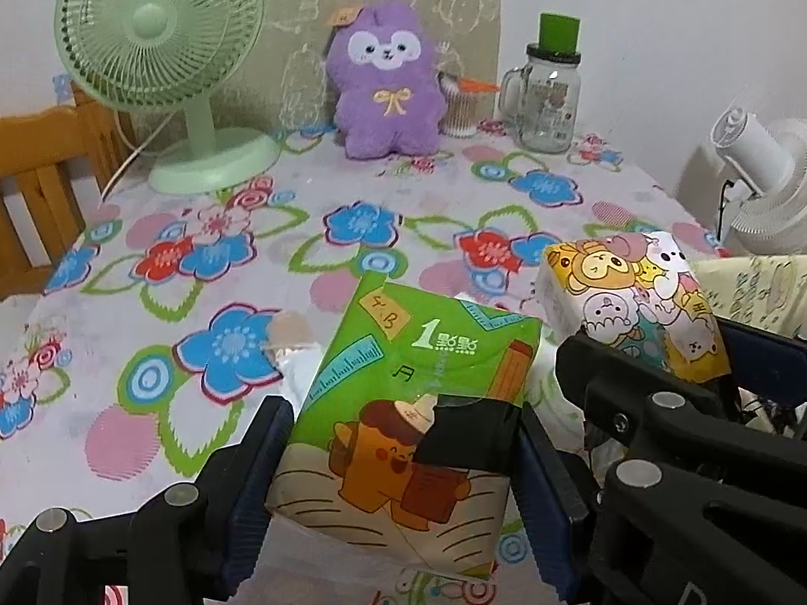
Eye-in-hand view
**Which horizontal direction in the image must a gripper holding the green pack go to deliver it to the green fan, left or right?**
left

**If you could just squeeze the green pack through an opening, would the purple plush toy make it through that same opening?**
no

**A list of the two items meant to run from left to right was accidentally written right to left. Which item heads that mistaken list, the green pack or the green fan?**
the green pack

**If you crop this photo a little at a time from the top edge, which of the green pack or the green fan gets cut off first?**
the green fan

**Suppose the robot's fingers can barely span the purple plush toy. Would they span the green pack?**
yes

